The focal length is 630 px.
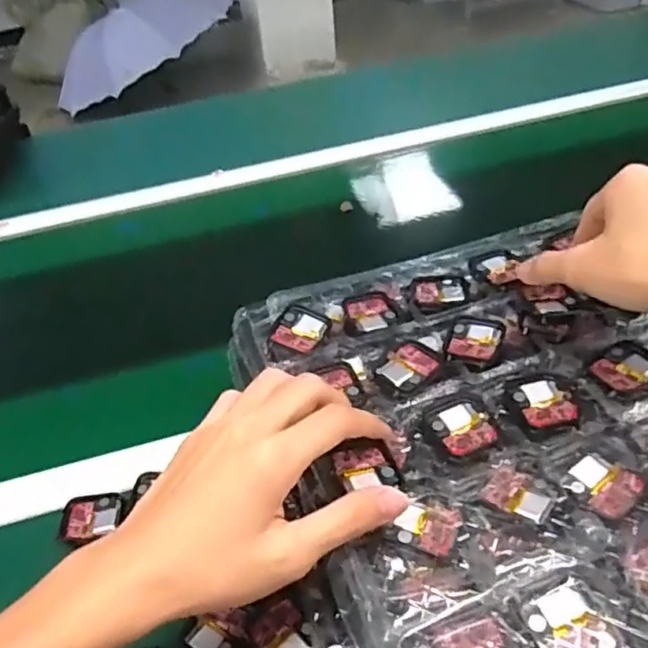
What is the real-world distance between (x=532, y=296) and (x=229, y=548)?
0.288 meters

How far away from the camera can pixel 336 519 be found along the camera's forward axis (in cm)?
30.8

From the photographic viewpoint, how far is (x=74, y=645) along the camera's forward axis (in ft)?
0.863

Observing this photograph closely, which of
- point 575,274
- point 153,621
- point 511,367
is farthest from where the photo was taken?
point 511,367

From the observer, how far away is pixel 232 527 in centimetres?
29.1

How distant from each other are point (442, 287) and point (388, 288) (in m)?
0.041

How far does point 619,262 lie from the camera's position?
0.340 meters

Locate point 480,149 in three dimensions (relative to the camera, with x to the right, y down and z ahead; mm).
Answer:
(299, -330, 1225)

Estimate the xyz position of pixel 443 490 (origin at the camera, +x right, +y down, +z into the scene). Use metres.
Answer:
(0.068, 0.095, 0.351)

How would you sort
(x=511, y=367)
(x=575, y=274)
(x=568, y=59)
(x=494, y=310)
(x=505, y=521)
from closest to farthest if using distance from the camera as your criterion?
1. (x=505, y=521)
2. (x=575, y=274)
3. (x=511, y=367)
4. (x=494, y=310)
5. (x=568, y=59)

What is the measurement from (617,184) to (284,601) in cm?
32.2

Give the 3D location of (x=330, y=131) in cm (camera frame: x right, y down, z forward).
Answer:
(1.1, -32.8, 109.2)

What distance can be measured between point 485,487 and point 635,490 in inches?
3.16

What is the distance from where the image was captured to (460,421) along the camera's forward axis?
380 mm

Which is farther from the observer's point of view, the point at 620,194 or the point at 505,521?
the point at 620,194

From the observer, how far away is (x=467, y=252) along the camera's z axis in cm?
51.3

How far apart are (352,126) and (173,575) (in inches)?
37.38

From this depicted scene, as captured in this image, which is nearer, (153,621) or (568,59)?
(153,621)

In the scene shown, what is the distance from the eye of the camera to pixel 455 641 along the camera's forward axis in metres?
0.293

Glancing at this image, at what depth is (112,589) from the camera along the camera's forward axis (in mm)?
277

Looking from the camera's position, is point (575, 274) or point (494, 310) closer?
point (575, 274)

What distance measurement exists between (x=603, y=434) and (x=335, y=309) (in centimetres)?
20.7

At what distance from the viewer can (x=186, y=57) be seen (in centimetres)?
268.4
